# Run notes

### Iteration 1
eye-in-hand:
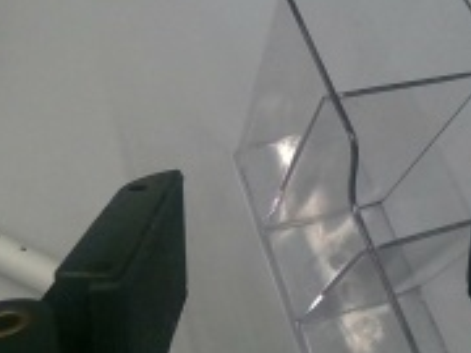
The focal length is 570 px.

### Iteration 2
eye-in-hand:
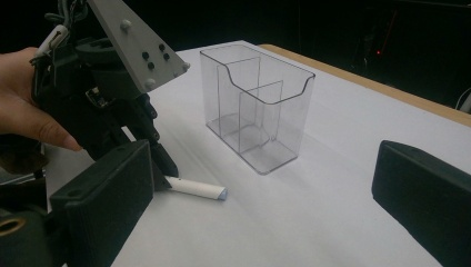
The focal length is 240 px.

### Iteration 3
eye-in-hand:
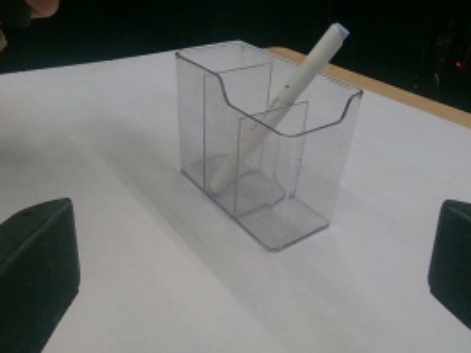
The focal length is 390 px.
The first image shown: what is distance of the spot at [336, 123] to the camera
Around 6.6 inches
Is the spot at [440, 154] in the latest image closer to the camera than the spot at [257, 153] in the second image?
No
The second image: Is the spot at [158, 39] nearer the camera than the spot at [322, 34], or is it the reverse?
The spot at [158, 39]
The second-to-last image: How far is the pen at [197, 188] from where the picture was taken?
Around 9.2 inches
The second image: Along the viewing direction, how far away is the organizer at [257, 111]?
Around 8.8 inches
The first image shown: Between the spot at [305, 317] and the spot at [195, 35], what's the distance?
Around 5.9 inches
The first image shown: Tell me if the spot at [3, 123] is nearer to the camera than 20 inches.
Yes
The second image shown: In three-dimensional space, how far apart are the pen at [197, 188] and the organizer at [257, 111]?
Around 3.7 inches
